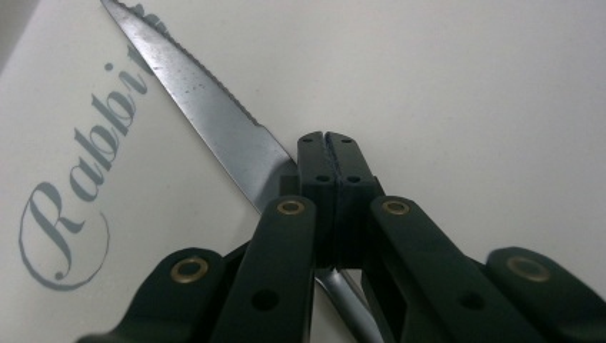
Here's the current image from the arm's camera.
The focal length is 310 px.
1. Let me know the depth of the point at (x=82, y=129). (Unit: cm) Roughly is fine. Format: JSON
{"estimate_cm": 11}
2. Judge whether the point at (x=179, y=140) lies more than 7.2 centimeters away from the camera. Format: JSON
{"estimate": true}
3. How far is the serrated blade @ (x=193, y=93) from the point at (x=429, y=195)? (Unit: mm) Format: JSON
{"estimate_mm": 94}
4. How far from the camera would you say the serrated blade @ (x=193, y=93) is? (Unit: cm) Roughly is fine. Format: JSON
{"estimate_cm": 11}
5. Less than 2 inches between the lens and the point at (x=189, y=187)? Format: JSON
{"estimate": false}
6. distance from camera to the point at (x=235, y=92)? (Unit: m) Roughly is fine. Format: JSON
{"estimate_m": 0.11}
